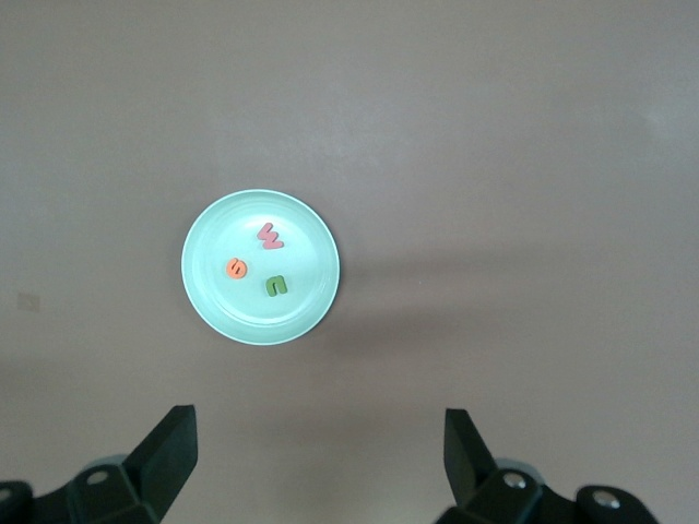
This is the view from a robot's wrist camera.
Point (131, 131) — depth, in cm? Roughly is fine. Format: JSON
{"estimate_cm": 53}
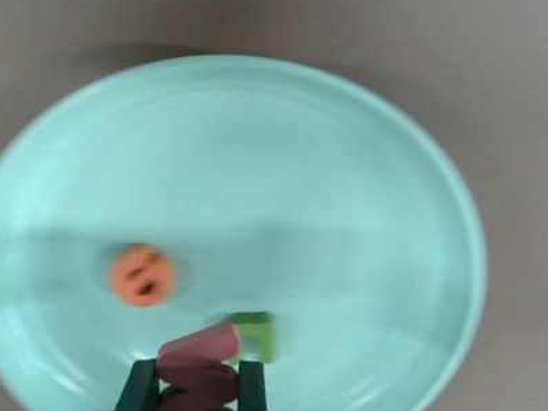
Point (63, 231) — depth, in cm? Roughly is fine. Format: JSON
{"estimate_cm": 21}
